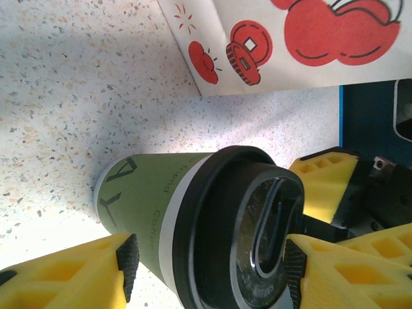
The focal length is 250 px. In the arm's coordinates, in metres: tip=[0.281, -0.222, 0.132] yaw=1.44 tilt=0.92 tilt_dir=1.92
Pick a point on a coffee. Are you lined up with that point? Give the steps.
Coffee: at (194, 219)
Going straight down, the gripper lands at: (180, 234)
Gap right in the picture ≈ 0.004 m
Gap up in the picture ≈ 0.007 m
Picture right, in the arm's axes = (cos(yaw), sin(yaw)) = (cos(1.44), sin(1.44)) = (0.130, 0.991)
Picture up, in the arm's axes = (-sin(yaw), cos(yaw)) = (-0.991, 0.130)
Move = gap right · picture right + gap up · picture up = 0.004 · (0.130, 0.991) + 0.007 · (-0.991, 0.130) = (-0.006, 0.005) m
New position = tip + move = (0.281, -0.222) + (-0.006, 0.005) = (0.275, -0.217) m
Length of the move = √((-0.006)² + 0.005²) = 0.008 m
Lined up (within 0.02 m)? 0.008 < 0.02, so yes
